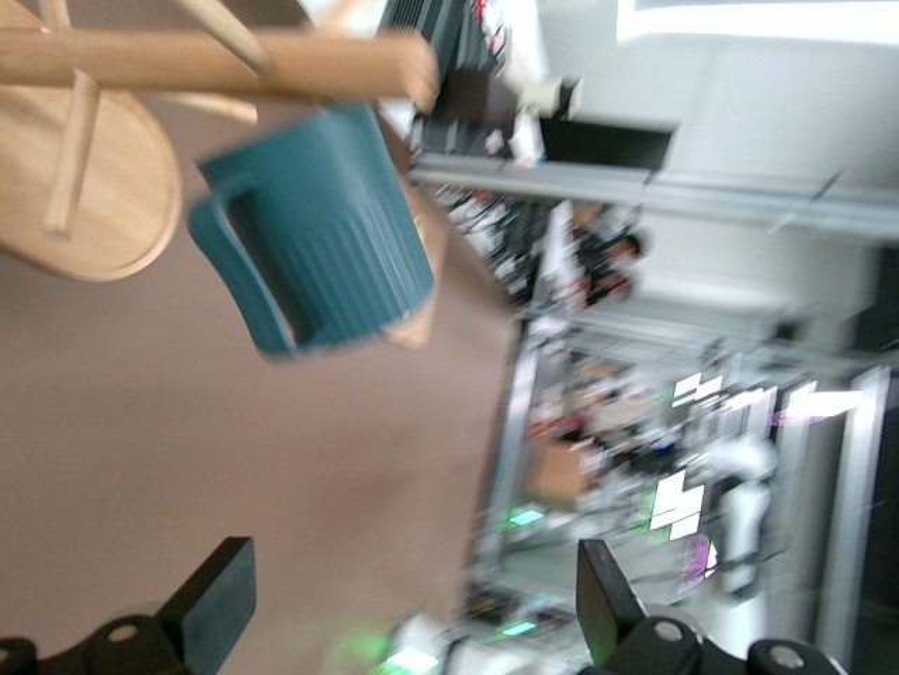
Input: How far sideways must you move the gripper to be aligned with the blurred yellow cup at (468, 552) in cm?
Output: I'd need a view that shows the blurred yellow cup, and this one doesn't.
